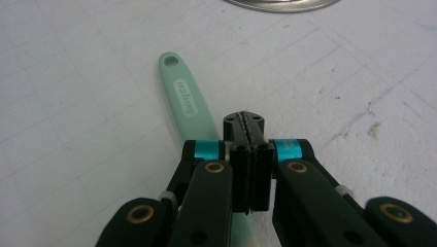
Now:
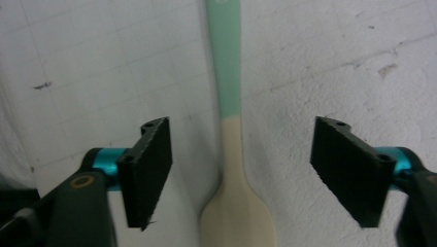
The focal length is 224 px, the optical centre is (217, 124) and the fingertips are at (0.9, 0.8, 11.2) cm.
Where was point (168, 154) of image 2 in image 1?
out of view
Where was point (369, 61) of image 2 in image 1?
[354, 126]
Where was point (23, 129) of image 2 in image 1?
out of view
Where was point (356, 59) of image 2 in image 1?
[341, 129]
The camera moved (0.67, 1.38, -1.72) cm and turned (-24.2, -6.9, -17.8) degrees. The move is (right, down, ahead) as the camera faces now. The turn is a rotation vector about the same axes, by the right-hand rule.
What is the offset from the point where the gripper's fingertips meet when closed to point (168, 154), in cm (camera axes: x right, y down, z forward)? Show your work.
In image 1: out of view, so can't triangulate
Depth ≈ 9.9 cm
Right of the camera = (x - centre x) * depth / focal length = (168 - 217) * 9.9 / 224 = -2.2 cm
Down from the camera = (y - centre y) * depth / focal length = (154 - 124) * 9.9 / 224 = 1.3 cm
From the fingertips = (right, down, depth) - fingertips = (-2.2, 1.3, 9.9) - (0.9, 0.8, 11.2) = (-3.1, 0.5, -1.3) cm
Would closing now pinch that exact spot? maybe
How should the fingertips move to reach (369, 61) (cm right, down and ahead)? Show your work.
In image 1: (354, 126)
Lens distortion: small
Corrected for the turn = (354, 126) rotated by (24.2, 6.9, 17.8) degrees = (409, 78)
Disparity in x = 409 - 369 = 40 px
Pixels from centre = 409 - 217 = 192 px
Depth = (focal length * move right - pixels from centre * move ahead) / disparity = (224 * 0.67 - 192 * (-1.72)) / 40 = (150.08 - (-330.24)) / 40 = 480.32 / 40 = 12.0 cm
Right of the camera = (x - centre x) * depth / focal length = (369 - 217) * 12.0 / 224 = 8.1 cm
Down from the camera = (y - centre y) * depth / focal length = (61 - 124) * 12.0 / 224 = -3.4 cm
From the fingertips = (right, down, depth) - fingertips = (8.1, -3.4, 12.0) - (0.9, 0.8, 11.2) = (7.2, -4.2, 0.8) cm
Would closing now pinch that exact spot? no
